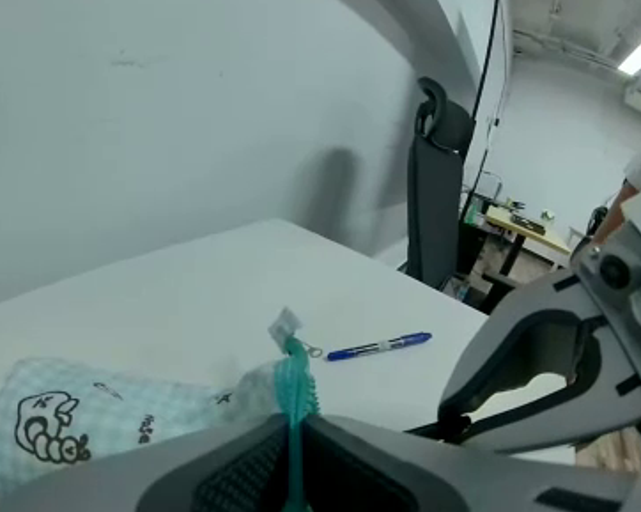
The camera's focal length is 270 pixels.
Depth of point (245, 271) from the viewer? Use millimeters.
373 millimeters
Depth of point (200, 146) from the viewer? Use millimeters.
465 millimeters
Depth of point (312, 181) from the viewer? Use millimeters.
801 millimeters
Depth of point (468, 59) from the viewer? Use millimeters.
1161 millimeters
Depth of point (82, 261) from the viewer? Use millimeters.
342 millimeters
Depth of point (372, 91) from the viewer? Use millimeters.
872 millimeters
